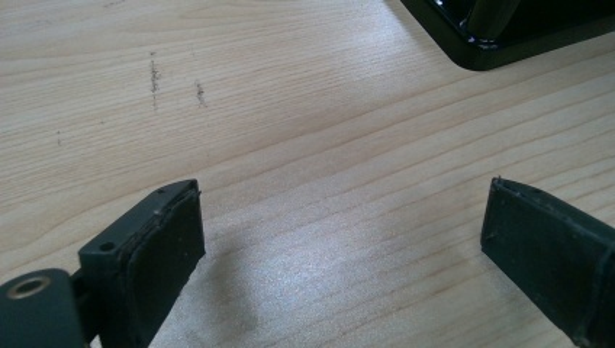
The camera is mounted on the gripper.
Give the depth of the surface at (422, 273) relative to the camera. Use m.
0.102 m, roughly.

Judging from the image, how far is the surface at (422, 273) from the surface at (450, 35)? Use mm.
Roughly 109 mm in a straight line.

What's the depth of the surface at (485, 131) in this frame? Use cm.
About 12.9 cm.

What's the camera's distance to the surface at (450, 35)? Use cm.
Estimated at 14.5 cm.

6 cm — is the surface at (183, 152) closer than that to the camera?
no

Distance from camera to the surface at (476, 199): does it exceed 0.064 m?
yes

